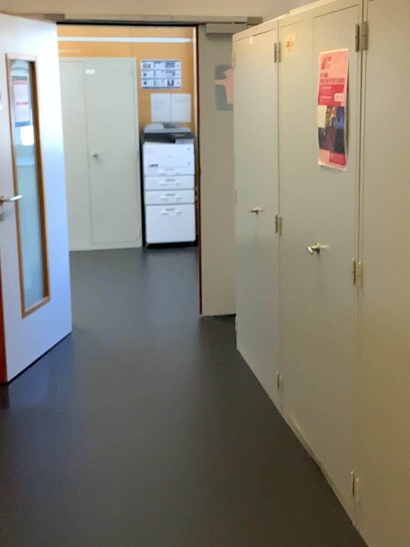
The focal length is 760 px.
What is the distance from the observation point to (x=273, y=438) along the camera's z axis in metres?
3.53

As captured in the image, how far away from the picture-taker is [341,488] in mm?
2983

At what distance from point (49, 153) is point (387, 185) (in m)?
2.77

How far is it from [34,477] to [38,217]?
1869 mm

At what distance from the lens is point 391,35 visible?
222 centimetres

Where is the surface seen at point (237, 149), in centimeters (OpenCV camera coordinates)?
(19, -71, 431)

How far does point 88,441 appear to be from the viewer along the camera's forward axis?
3529 mm

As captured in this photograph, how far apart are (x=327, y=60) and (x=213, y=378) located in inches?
81.3

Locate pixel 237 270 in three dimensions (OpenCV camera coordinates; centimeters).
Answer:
(20, -2, 460)

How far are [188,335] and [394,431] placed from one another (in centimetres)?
269

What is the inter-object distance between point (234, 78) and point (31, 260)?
63.8 inches

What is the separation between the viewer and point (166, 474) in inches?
127

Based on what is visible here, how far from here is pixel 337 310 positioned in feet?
9.48

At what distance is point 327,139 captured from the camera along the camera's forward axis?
285 centimetres

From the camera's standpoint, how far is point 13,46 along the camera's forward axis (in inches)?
164

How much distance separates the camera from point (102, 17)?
187 inches

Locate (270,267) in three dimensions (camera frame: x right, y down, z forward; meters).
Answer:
(0.34, -0.03, 3.97)
